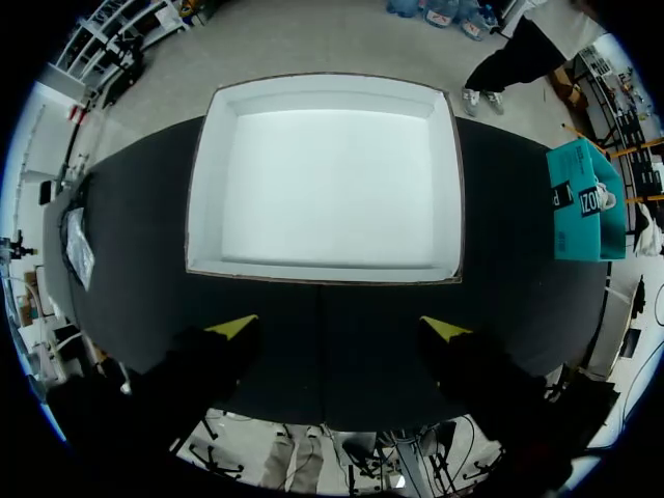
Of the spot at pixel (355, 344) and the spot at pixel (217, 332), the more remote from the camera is the spot at pixel (355, 344).
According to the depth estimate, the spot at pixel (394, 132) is 34 cm from the camera.
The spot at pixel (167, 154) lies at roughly 36 cm from the camera.
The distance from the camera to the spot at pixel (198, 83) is 112 cm.
